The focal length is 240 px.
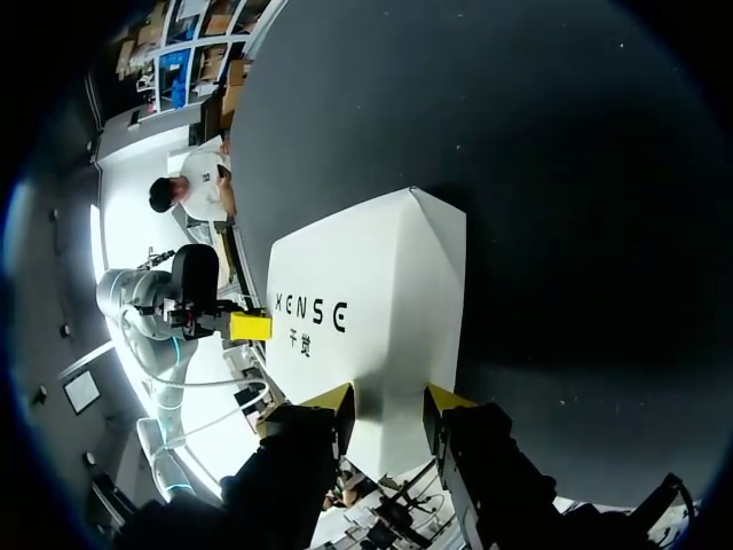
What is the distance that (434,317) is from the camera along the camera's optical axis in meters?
0.11

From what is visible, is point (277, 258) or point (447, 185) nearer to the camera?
point (447, 185)

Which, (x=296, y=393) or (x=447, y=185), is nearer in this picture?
(x=447, y=185)

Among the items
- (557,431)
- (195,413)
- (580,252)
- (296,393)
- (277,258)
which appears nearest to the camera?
(580,252)

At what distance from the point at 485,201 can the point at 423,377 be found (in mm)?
93

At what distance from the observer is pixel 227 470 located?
2.38 m

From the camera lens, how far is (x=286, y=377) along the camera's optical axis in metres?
0.19

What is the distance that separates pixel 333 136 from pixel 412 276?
16.0cm

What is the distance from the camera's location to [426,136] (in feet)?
0.39

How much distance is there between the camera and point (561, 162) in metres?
0.07

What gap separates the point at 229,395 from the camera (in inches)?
102.89

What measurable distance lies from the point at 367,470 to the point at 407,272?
0.354 ft

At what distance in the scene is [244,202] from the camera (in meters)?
0.50

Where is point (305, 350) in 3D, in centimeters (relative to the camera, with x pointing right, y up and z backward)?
(-5.5, -4.0, -16.1)

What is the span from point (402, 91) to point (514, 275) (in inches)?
5.17

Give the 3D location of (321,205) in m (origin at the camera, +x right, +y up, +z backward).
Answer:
(-0.062, 0.087, -0.225)

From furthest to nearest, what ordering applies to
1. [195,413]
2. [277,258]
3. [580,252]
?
[195,413]
[277,258]
[580,252]

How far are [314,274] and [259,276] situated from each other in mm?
485

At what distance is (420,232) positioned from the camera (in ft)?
0.33

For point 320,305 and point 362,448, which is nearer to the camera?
point 362,448

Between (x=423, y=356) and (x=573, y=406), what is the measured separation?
100 mm

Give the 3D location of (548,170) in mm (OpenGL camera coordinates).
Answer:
(73, 54, -78)

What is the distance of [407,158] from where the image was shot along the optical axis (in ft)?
0.44
